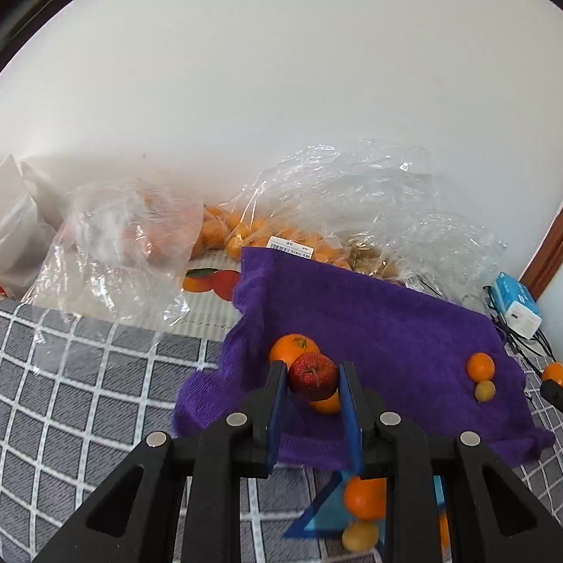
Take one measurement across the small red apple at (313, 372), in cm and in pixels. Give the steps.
True span ≈ 2.2 cm
Opposite edges: (313, 352), (313, 401)
Span in the image = 401 - 352 = 49 px
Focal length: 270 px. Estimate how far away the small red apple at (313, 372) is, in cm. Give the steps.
Depth = focal length · true span / span in the image = 270 · 2.2 / 49 = 12.1 cm
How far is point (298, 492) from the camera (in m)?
0.150
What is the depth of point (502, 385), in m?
0.269
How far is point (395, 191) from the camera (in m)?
0.355
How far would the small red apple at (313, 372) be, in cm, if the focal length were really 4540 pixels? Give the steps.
Depth = focal length · true span / span in the image = 4540 · 2.2 / 49 = 203.8 cm
